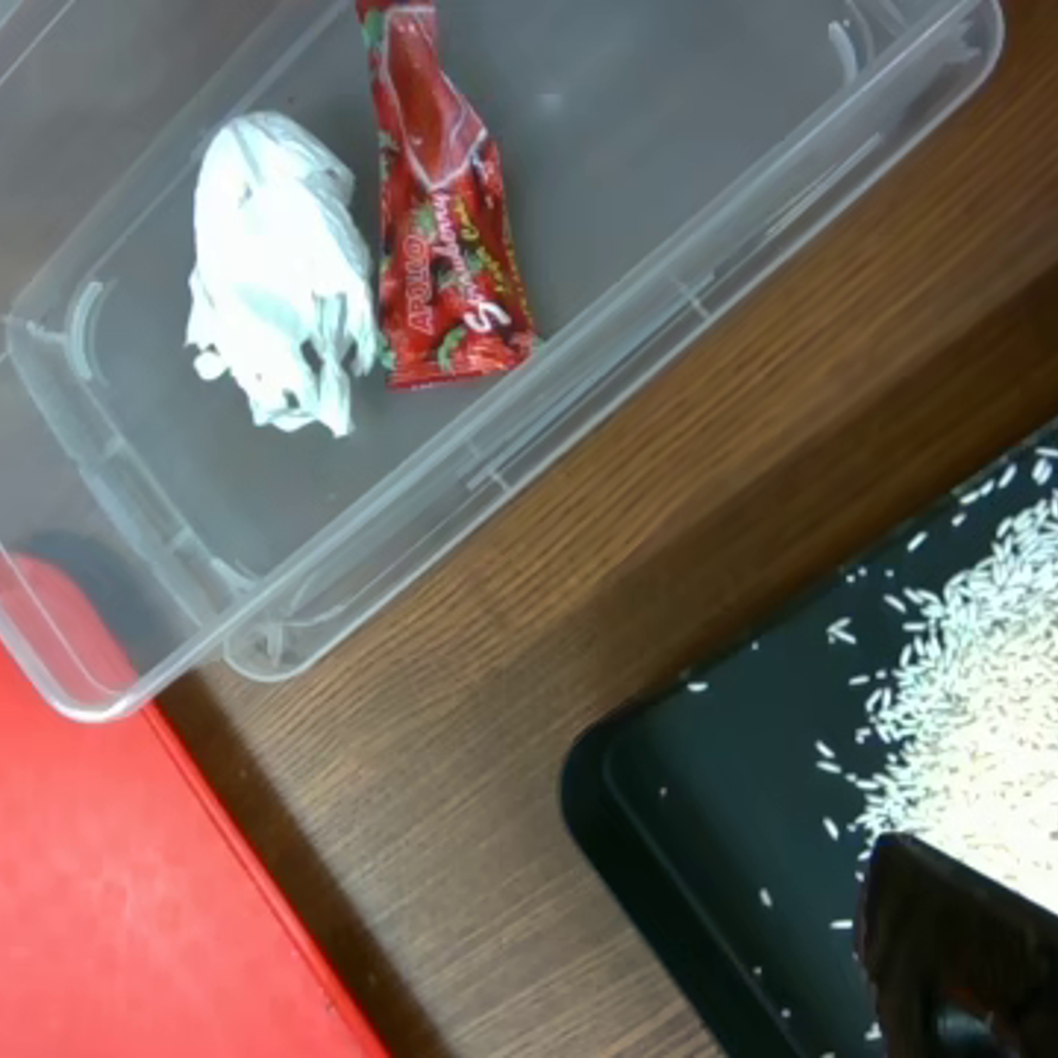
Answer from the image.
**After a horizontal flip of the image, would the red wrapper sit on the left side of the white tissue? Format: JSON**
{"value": "yes"}

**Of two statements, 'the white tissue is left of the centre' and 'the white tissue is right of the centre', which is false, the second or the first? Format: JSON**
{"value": "the second"}

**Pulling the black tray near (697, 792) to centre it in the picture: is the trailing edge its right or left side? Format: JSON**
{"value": "right"}

